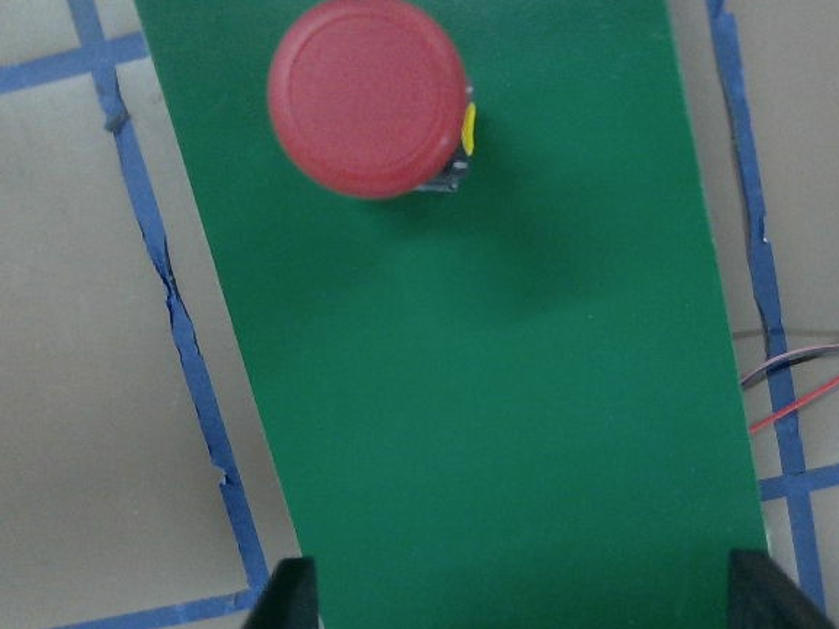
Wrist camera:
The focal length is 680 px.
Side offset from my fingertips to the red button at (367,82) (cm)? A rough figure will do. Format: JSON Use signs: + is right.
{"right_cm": -3}
